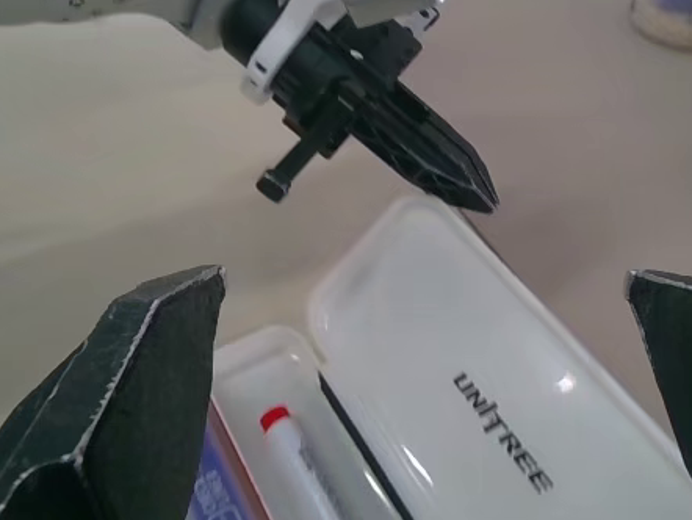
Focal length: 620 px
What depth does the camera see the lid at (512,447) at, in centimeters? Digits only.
23.7
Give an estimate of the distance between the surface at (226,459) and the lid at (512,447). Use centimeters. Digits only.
11.9
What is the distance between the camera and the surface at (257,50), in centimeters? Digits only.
23.9
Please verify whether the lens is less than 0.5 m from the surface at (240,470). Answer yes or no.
yes
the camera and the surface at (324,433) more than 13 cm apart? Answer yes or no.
yes
